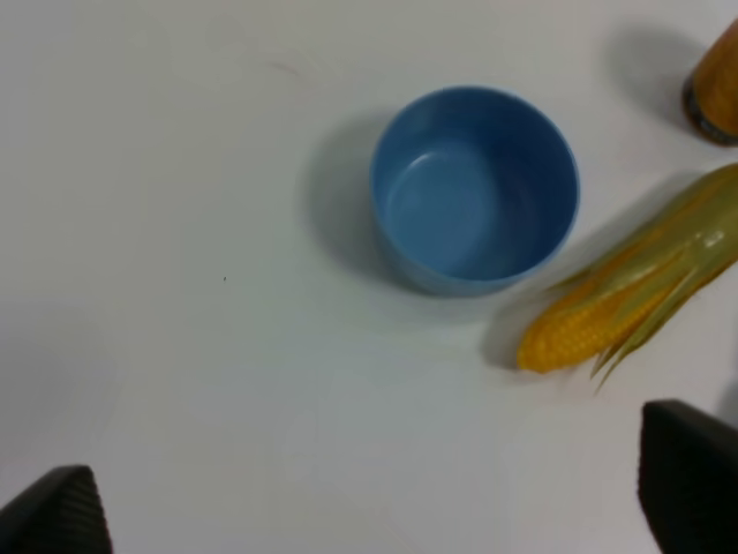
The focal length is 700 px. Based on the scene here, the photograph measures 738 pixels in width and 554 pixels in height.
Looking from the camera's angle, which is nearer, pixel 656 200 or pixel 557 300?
pixel 557 300

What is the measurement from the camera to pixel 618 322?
1.203 feet

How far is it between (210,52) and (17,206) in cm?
15.1

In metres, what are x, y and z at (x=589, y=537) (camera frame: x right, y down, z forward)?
(0.116, 0.138, 0.370)

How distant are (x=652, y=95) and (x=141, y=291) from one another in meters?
0.343

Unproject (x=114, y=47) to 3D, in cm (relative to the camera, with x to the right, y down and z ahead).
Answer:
(-16.1, -14.4, 45.2)

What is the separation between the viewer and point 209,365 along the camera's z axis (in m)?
0.388

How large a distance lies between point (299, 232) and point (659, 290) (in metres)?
0.202

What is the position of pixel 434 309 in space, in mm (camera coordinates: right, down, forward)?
(39, 21, 406)

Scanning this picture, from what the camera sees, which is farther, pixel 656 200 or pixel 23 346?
pixel 656 200

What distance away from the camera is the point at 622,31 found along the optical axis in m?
0.475

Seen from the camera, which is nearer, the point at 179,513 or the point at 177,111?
the point at 179,513

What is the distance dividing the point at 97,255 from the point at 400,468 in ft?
0.686

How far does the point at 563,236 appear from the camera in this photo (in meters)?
0.361

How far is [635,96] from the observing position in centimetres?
46.0

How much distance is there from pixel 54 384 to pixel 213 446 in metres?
0.092

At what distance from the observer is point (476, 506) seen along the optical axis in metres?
0.372

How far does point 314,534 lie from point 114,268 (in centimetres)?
18.5

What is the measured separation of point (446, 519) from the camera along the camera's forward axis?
369 millimetres

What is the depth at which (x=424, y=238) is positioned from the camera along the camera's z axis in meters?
0.412

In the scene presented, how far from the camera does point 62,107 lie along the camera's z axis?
0.436 metres
